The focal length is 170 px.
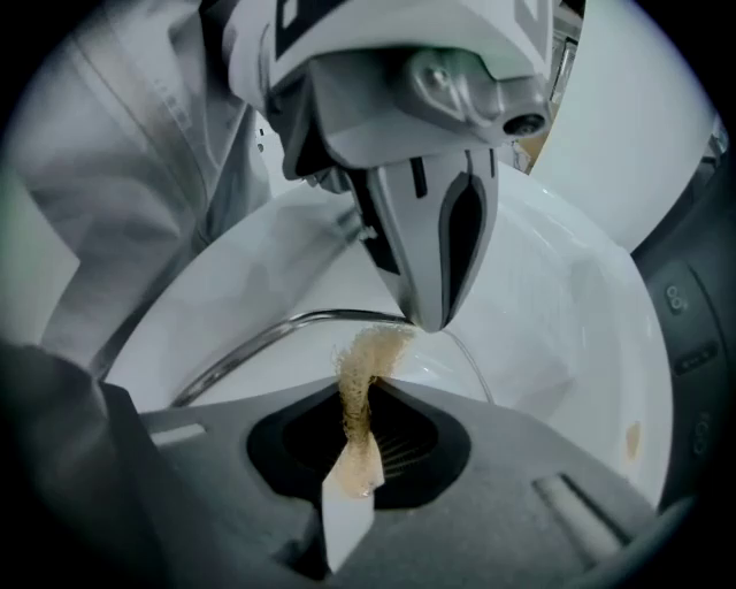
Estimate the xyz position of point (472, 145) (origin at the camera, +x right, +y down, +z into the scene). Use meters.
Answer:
(0.056, -0.076, 0.067)

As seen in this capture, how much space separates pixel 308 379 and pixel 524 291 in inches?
10.67

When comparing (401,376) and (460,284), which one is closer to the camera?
(460,284)

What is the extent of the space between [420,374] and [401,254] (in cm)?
17.4

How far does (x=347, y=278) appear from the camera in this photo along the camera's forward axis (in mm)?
216

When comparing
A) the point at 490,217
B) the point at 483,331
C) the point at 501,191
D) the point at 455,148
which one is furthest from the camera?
the point at 501,191

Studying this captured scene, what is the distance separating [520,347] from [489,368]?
1.83 inches

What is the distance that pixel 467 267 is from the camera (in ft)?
0.362

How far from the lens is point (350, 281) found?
0.709 ft

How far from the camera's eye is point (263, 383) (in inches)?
7.17

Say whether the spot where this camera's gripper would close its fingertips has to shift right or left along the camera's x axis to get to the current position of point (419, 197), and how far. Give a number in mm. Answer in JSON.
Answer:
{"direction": "right", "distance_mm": 31}

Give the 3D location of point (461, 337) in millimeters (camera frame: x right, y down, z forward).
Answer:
(111, 56, 182)

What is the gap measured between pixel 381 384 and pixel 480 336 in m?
0.157

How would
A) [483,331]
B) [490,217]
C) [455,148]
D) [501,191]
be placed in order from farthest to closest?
[501,191] → [483,331] → [490,217] → [455,148]

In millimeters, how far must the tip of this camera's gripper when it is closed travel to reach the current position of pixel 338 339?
97

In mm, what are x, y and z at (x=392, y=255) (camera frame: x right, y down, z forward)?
(13, -17, 84)

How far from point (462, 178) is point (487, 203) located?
37mm

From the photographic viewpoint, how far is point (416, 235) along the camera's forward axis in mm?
78

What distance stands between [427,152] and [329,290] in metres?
0.180

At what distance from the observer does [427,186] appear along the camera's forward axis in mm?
69

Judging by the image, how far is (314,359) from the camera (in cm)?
19.4

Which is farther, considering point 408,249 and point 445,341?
point 445,341

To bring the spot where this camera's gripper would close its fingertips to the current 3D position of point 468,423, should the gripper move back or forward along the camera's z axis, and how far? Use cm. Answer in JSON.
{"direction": "back", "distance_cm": 7.0}

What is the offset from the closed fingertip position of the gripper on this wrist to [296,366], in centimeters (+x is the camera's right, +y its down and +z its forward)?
(-7.7, 3.9, 8.5)

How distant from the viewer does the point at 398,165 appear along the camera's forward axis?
5.9cm

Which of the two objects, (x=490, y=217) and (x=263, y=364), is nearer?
(x=490, y=217)

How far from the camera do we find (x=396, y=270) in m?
0.092
